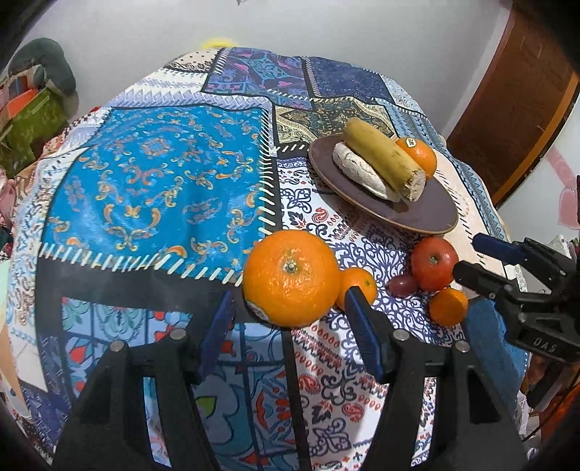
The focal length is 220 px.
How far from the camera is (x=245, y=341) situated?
0.131m

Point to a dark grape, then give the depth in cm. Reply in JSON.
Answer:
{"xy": [402, 284], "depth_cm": 16.4}

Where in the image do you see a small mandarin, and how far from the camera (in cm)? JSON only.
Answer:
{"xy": [361, 279], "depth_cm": 14.6}

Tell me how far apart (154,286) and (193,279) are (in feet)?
0.094

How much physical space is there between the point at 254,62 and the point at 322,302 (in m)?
0.472

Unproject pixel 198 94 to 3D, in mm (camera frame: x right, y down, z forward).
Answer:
(-142, -214, 274)

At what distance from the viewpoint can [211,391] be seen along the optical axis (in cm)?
9.9

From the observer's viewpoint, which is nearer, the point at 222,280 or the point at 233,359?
the point at 233,359

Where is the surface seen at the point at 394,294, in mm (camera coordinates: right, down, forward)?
(86, 50, 167)

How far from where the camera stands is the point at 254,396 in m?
0.110

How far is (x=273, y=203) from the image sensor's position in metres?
0.191

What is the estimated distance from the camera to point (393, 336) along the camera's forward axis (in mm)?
71

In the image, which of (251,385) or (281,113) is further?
(281,113)

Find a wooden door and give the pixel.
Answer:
(515, 109)

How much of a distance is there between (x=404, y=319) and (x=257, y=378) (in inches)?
4.73

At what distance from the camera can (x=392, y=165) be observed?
18.7cm

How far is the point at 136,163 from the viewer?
16.0 centimetres

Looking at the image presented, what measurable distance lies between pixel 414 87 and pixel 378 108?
143.7 cm

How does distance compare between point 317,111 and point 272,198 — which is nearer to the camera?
point 272,198

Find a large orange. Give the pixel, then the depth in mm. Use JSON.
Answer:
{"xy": [290, 277], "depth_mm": 120}

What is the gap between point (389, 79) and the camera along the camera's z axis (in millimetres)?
459
